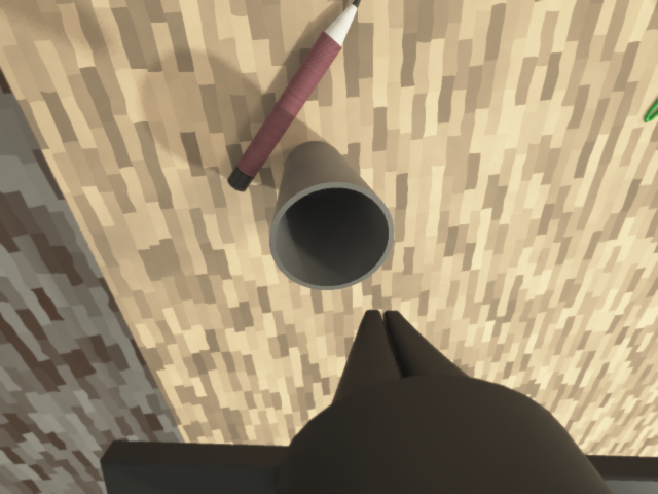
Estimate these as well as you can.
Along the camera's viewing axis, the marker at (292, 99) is 0.242 m out.
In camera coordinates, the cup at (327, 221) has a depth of 0.267 m.
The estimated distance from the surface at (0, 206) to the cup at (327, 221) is 1.110 m.
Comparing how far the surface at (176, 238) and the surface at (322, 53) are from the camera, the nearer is the surface at (322, 53).
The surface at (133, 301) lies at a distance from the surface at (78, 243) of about 0.897 m.
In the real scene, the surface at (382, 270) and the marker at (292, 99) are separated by 0.176 m, point to point.
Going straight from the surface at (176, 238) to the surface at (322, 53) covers 0.182 m.
